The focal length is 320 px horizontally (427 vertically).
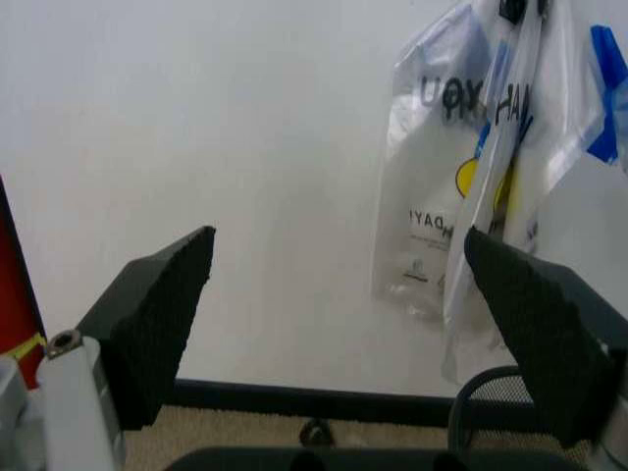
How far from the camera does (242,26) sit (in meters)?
0.442

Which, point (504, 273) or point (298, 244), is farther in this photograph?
point (298, 244)

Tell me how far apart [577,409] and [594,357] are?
11mm

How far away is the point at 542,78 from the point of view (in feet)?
1.214

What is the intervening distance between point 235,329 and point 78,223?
0.299m

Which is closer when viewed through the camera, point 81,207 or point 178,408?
point 81,207

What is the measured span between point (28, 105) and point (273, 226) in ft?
1.322

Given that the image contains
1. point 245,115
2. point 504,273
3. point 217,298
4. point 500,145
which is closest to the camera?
point 504,273

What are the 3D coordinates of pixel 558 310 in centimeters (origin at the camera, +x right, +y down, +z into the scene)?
(6.1, 1.4, 7.9)

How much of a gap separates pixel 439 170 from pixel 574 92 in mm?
159

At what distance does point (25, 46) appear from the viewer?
46.6 cm

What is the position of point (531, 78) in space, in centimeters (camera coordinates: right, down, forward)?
(25.7, -13.9, 37.7)

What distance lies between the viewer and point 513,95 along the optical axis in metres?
0.391

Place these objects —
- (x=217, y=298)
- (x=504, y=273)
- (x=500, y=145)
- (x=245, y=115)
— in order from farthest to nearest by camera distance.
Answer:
(x=217, y=298), (x=245, y=115), (x=500, y=145), (x=504, y=273)

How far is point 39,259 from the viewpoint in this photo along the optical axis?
0.567 m

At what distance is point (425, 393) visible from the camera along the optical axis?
1.971 ft

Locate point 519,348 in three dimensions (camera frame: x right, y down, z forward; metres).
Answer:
(0.060, 0.025, 0.093)

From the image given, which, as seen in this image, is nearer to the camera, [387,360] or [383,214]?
[383,214]

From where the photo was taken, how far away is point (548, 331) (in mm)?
82

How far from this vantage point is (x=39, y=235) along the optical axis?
552mm

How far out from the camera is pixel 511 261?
3.80 inches

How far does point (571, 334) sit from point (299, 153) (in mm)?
434

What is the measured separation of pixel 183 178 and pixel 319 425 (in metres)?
0.416
